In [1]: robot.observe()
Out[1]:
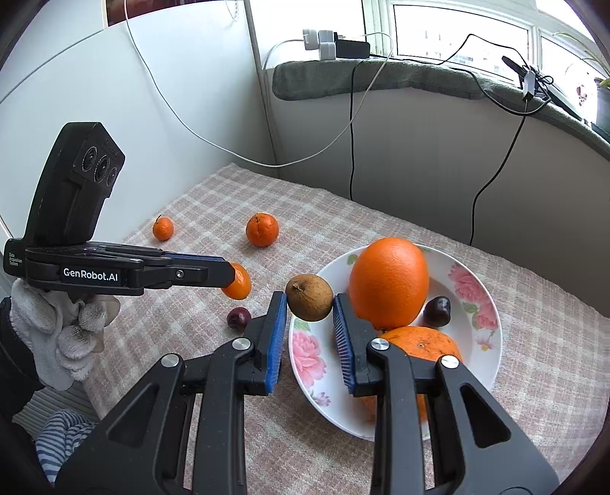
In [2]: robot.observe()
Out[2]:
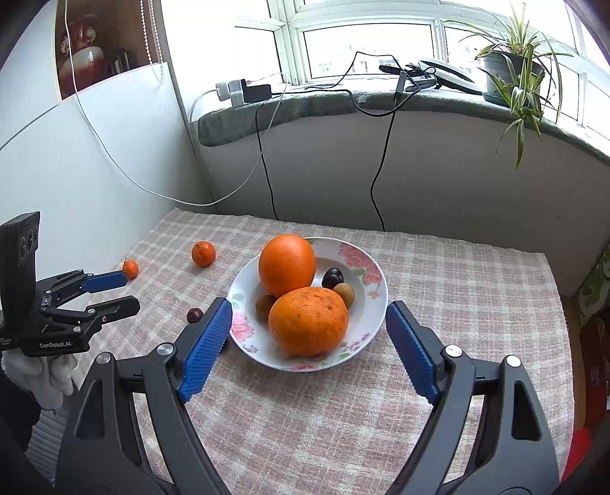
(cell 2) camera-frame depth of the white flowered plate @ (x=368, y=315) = 22.2 centimeters.
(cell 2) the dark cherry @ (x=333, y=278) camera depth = 26.3 centimeters.
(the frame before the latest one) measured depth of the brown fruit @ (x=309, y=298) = 11.4 centimeters.
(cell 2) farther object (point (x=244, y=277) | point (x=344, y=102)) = Point (x=344, y=102).
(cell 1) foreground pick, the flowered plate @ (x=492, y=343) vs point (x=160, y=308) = The flowered plate @ (x=492, y=343).
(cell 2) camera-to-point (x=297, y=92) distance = 45.3 centimeters.
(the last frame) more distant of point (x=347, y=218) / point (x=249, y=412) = Point (x=347, y=218).
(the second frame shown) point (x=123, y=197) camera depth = 41.0 centimeters.
